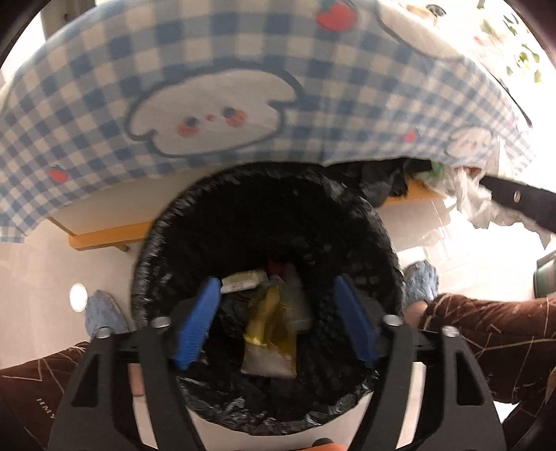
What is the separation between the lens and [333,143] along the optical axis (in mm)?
176

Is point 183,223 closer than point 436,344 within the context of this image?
No

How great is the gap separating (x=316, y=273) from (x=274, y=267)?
7.8cm

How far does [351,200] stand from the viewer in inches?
8.94

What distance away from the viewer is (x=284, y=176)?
0.759 feet

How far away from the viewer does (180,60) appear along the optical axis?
0.08 meters

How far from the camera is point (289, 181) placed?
235 mm

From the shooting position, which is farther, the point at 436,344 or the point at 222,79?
the point at 222,79

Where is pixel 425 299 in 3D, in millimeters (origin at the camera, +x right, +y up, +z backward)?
(336, -160, -375)

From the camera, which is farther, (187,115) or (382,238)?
(382,238)

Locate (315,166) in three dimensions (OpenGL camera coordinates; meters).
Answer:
(0.044, 0.070, -0.233)

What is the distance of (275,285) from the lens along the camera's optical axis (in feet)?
1.08

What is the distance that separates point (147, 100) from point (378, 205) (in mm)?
364

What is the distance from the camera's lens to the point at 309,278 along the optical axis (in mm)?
339

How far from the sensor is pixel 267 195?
0.25m

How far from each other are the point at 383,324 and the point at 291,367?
0.710 ft

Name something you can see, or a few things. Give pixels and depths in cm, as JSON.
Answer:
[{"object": "trash bin", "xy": [268, 215], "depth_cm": 28.0}]

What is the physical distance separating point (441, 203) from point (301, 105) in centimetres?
75.2
